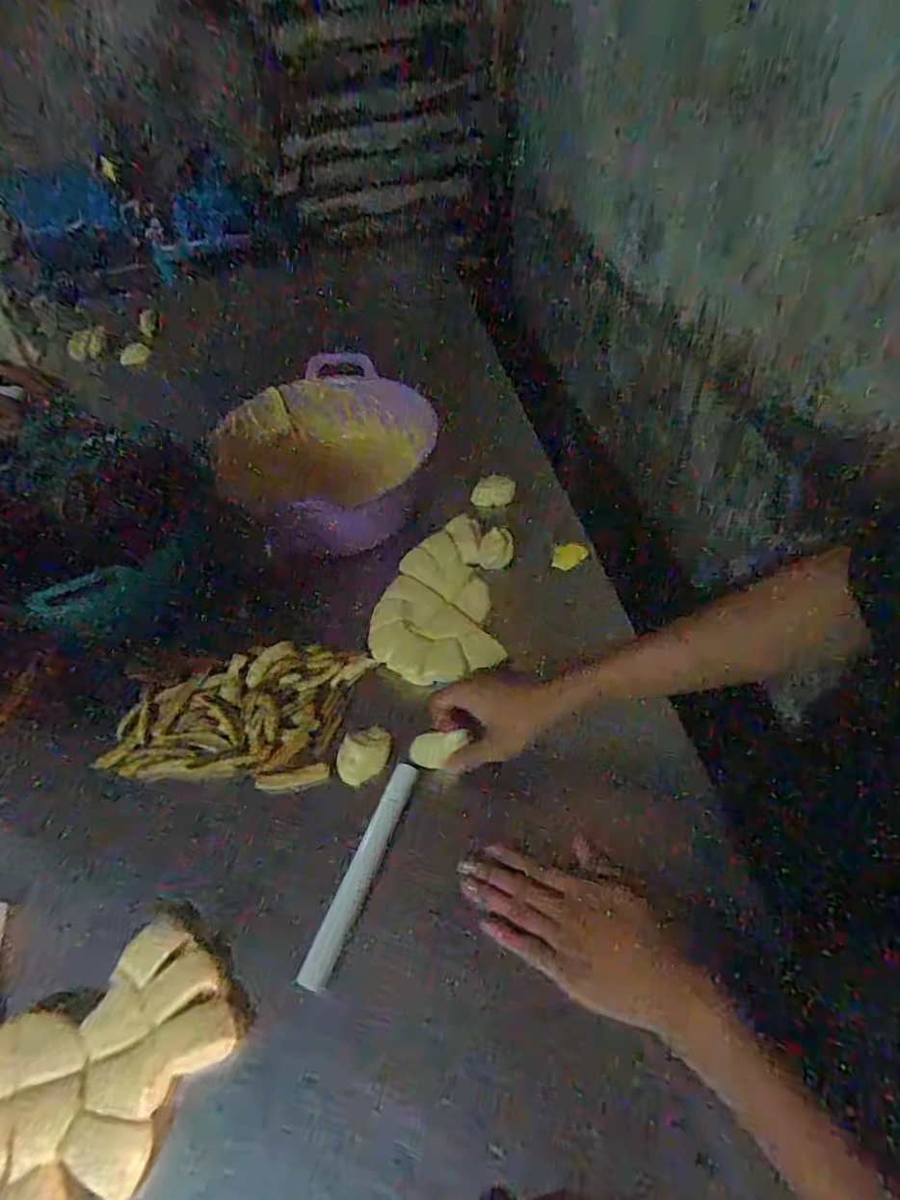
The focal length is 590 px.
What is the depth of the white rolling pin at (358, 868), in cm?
50.5
